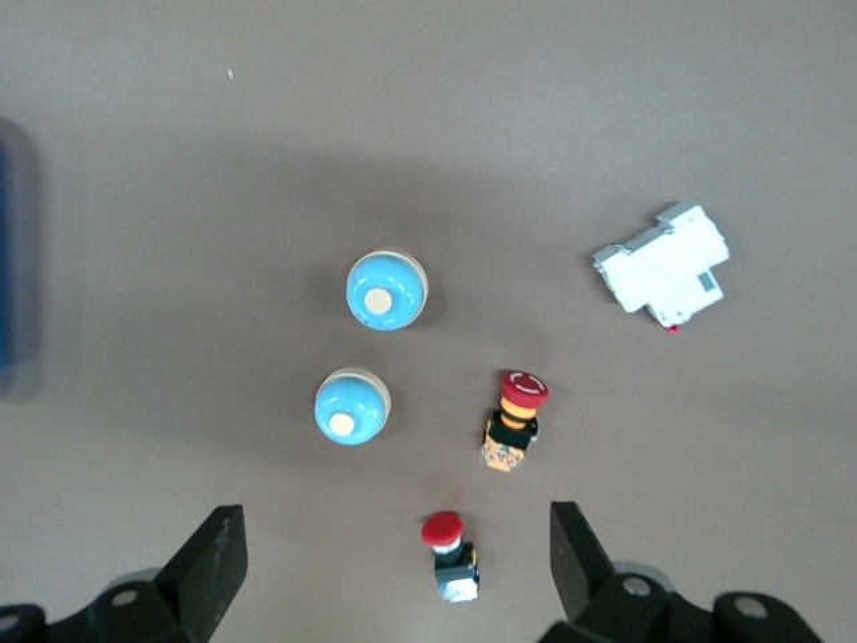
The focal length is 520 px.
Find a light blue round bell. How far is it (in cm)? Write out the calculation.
Position in the image: (388, 284)
Edge pixels: (347, 290), (426, 290)
Apparent size = 426 - 347 = 79 px
Real size ≈ 5.9 cm
Distance from the camera = focal length × real size / apparent size = 520 × 5.9 / 79 = 38.8 cm
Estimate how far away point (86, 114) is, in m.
0.406
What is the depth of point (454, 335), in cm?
42.3
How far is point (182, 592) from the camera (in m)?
0.113
